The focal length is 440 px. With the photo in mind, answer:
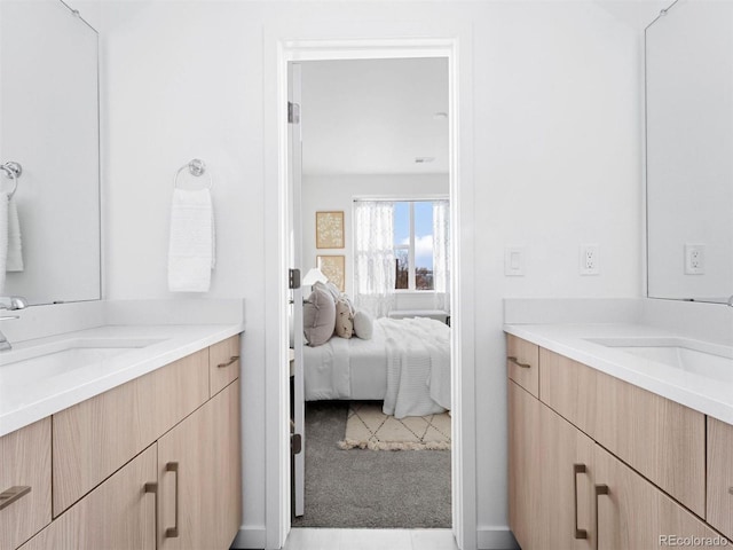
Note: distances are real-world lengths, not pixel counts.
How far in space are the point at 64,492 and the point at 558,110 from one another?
190cm

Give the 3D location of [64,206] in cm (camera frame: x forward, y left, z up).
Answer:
(155, 105, 24)

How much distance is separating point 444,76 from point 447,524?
2957 mm

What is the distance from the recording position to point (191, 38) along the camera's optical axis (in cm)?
176

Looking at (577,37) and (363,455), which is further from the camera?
(363,455)

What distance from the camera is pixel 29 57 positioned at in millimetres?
1401

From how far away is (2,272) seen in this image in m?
1.28

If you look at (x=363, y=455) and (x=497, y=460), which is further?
(x=363, y=455)

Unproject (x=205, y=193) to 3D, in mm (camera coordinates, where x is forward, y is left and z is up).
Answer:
(1706, 618, 315)

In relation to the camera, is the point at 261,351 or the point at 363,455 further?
the point at 363,455

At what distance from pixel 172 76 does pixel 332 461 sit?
2.06 meters

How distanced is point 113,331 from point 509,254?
4.88 feet

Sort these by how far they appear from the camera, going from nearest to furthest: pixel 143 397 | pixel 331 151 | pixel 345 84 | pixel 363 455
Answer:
pixel 143 397 < pixel 363 455 < pixel 345 84 < pixel 331 151

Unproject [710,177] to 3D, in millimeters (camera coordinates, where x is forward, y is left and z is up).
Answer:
(1396, -1083, 308)

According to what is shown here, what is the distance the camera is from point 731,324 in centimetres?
131

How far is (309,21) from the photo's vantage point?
5.68 feet

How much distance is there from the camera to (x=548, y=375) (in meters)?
1.35

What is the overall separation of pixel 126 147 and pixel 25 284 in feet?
2.22

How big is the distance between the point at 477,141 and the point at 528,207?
1.09 ft

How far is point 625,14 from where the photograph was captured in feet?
5.64

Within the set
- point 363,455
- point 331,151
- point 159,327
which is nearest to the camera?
point 159,327

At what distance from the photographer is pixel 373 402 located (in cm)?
351

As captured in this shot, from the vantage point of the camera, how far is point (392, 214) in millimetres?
6867
